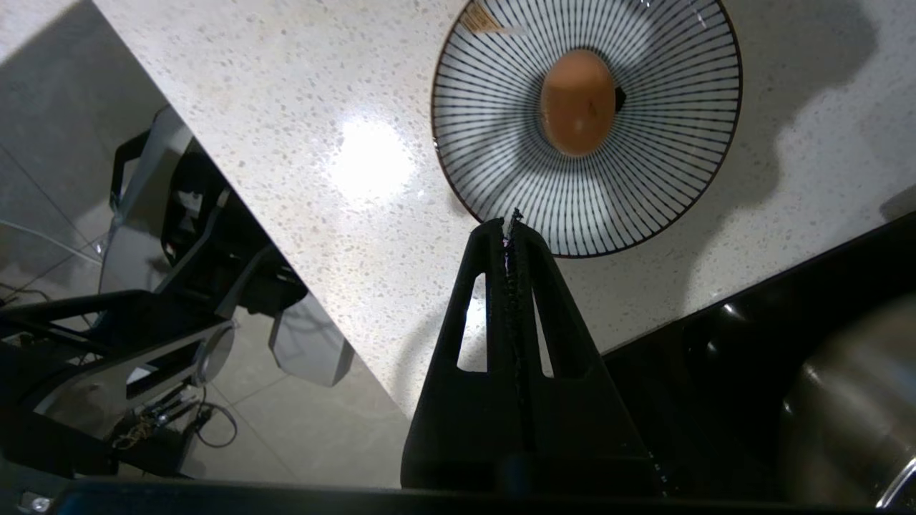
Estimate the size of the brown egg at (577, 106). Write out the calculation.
True span ≈ 5.9 cm
Opposite edges: (577, 49), (577, 156)
Span in pixels = 156 - 49 = 107 px
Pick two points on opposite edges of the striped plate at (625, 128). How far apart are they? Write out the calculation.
True span ≈ 18.5 cm
Opposite edges: (433, 128), (734, 128)
Span in pixels = 734 - 433 = 301 px
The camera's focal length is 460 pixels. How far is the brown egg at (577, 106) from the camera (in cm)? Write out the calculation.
Depth = focal length * true span / span in pixels = 460 * 5.9 / 107 = 25.4 cm
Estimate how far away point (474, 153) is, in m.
0.307
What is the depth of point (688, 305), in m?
0.358
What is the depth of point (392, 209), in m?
0.334
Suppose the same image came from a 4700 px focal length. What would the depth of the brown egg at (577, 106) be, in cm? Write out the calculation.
Depth = focal length * true span / span in pixels = 4700 * 5.9 / 107 = 259.2 cm
